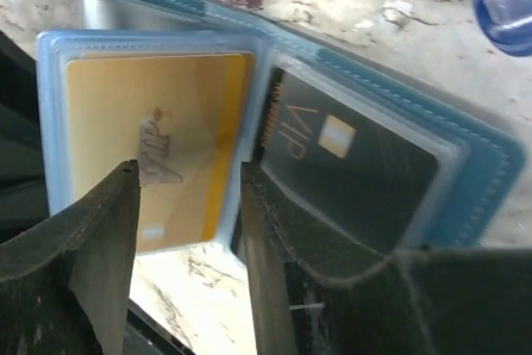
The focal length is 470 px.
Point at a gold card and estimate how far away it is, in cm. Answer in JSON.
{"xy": [168, 111], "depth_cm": 14.4}
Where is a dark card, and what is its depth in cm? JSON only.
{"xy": [361, 176], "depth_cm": 13.0}
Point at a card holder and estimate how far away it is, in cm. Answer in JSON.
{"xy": [482, 161], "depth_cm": 11.2}
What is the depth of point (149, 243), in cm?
17.4
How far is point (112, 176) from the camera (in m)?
0.129
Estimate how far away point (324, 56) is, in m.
0.134
